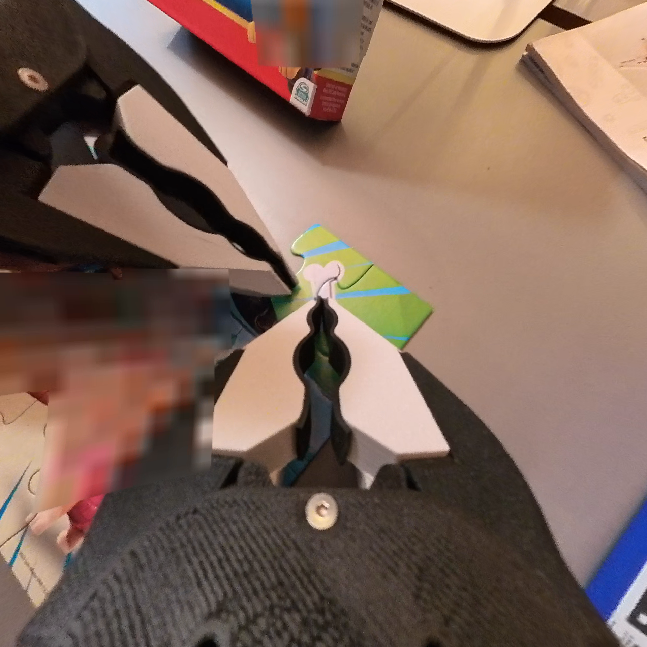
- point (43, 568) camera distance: 5.0 inches
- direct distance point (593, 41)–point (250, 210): 11.1 inches
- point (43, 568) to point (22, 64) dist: 7.9 inches
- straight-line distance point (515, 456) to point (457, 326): 2.7 inches
